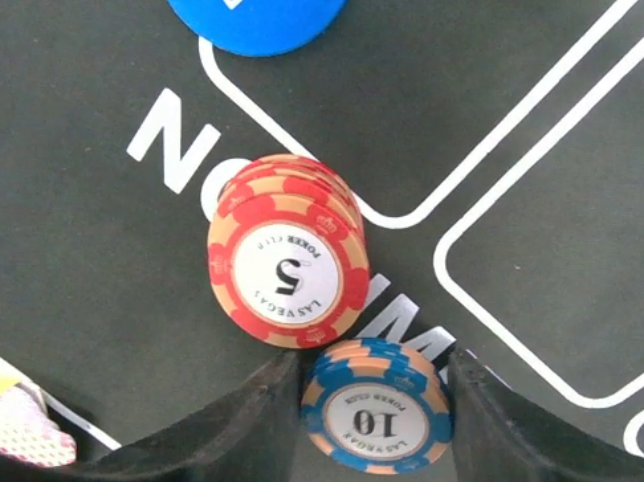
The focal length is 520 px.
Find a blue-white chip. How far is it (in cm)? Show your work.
Location: (376, 417)
Endpoints: (302, 413), (449, 413)
Size in the image = 449 - 302 = 147 px
Actual size ≈ 3.9 cm
Distance = focal length × actual size / size in the image = 520 × 3.9 / 147 = 13.8 cm
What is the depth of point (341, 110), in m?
0.13
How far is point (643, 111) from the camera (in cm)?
11.9
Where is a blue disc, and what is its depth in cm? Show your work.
Location: (251, 11)
Endpoints: (175, 12), (338, 12)
Size in the image = 338 - 175 = 163 px
Actual size ≈ 3.9 cm
Distance = focal length × actual size / size in the image = 520 × 3.9 / 163 = 12.4 cm
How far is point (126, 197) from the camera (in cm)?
14.4
